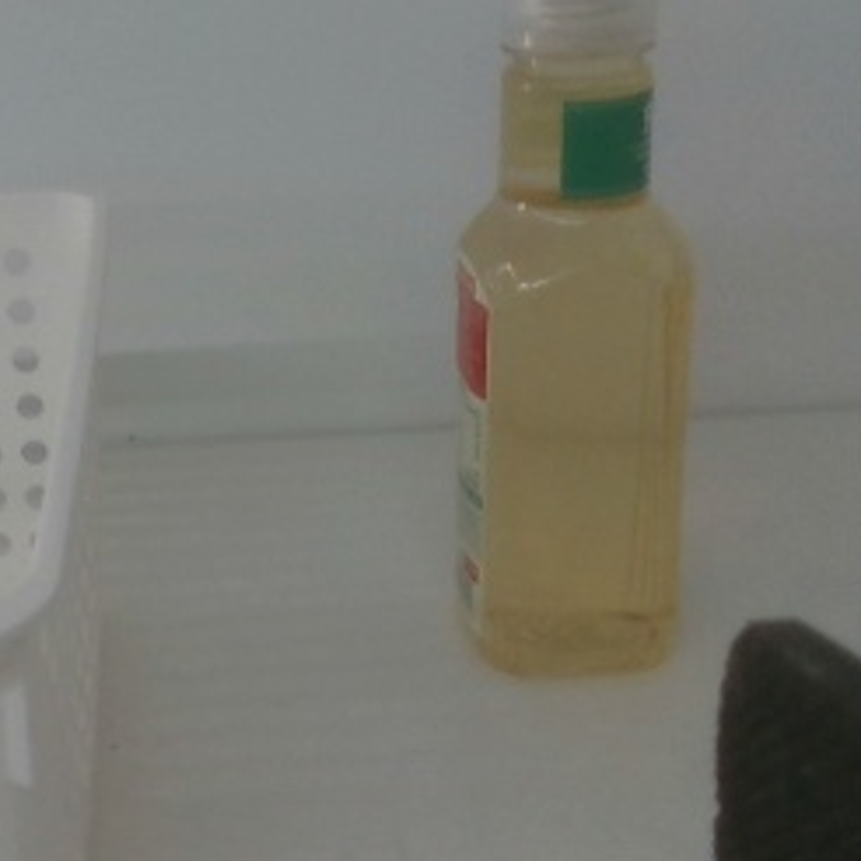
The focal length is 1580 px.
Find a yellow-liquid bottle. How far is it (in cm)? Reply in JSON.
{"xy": [572, 246], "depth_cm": 42.4}
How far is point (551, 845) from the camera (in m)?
0.410
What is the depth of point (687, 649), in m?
0.492
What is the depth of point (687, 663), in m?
0.486
